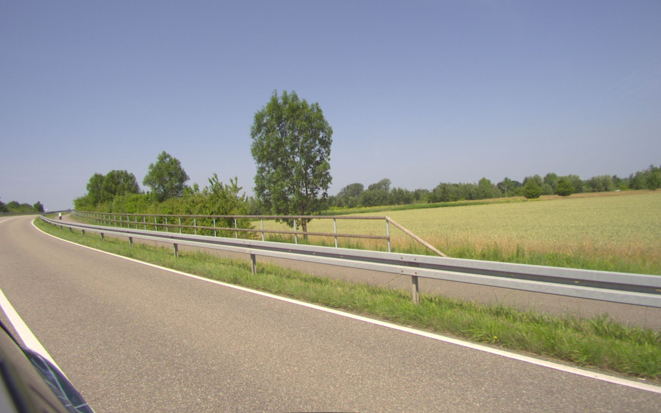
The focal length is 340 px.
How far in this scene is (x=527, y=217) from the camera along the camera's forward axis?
28.6 metres

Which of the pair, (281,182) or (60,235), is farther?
(60,235)

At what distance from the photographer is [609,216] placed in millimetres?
24640

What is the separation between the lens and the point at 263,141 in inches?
555

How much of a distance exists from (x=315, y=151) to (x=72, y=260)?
30.6 ft

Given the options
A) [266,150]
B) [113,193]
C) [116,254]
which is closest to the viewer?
[116,254]

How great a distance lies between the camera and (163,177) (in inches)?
983

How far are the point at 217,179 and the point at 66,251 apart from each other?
930 centimetres

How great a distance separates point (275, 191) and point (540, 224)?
17892 mm

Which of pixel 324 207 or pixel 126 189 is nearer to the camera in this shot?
pixel 324 207

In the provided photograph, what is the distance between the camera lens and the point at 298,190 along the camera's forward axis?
14.2 metres

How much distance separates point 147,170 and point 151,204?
4.07 m

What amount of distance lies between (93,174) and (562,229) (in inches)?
2100

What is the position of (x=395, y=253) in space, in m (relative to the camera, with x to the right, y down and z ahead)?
(1.97, 1.32, 9.67)

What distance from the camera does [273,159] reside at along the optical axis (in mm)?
14219

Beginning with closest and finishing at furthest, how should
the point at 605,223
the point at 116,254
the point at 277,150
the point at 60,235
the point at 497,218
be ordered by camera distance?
the point at 116,254 → the point at 277,150 → the point at 60,235 → the point at 605,223 → the point at 497,218

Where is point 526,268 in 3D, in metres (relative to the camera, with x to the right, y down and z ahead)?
(4.42, 1.34, 7.55)

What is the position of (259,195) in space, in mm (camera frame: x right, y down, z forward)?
(-2958, -432, 15516)

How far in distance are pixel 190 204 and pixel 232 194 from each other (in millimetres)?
2573

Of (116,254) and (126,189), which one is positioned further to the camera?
(126,189)

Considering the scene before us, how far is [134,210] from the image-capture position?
28.3 meters

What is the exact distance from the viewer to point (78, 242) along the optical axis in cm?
1598

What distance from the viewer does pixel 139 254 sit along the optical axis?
1059 cm
